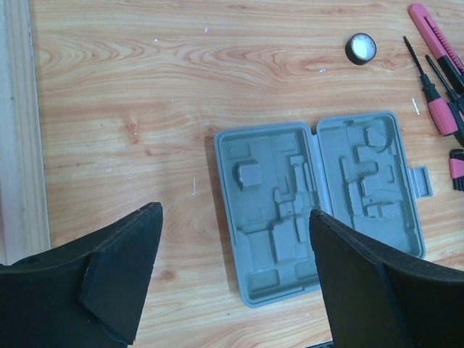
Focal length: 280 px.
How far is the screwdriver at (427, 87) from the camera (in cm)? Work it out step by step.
True size ≈ 16.0 cm
Edge pixels: (403, 38), (450, 133)
Apparent size = sqrt((450 - 403)^2 + (133 - 38)^2) = 106 px
Distance from the camera = focal length * true size / apparent size = 280 * 16.0 / 106 = 42.3 cm
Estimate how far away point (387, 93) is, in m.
0.408
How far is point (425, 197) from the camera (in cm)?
40.3
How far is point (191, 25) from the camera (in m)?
0.356
